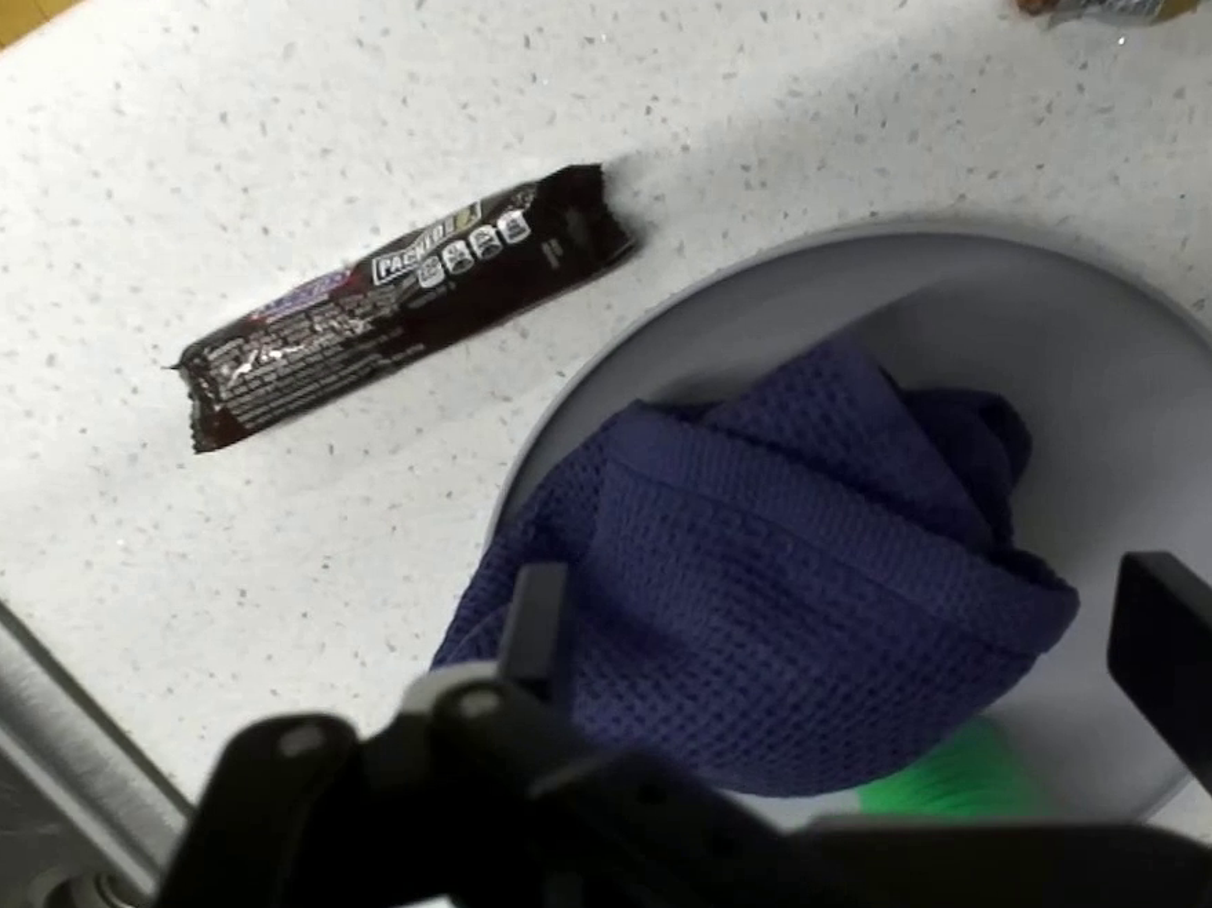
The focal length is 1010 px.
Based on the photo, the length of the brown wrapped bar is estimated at 0.131 metres.
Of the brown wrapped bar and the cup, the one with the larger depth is the cup.
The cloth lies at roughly 0.254 metres from the camera.
